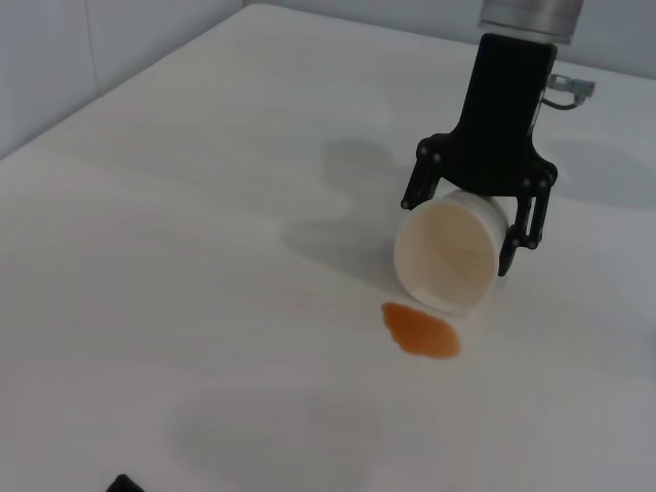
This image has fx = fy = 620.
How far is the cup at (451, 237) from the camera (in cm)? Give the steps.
Actual size ~ 7.8 cm
Edges: (433, 306), (464, 191)
Size in pixels = sqrt((464 - 433)**2 + (306 - 191)**2) = 119 px
Depth = focal length * actual size / size in pixels = 620 * 7.8 / 119 = 40.6 cm
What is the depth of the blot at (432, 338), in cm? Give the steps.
Actual size ~ 4.9 cm
Edges: (385, 321), (460, 349)
Size in pixels = sqrt((460 - 385)**2 + (349 - 321)**2) = 80 px
Depth = focal length * actual size / size in pixels = 620 * 4.9 / 80 = 38.0 cm
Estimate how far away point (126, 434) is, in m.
0.310
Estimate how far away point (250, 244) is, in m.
0.444
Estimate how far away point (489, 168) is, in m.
0.390
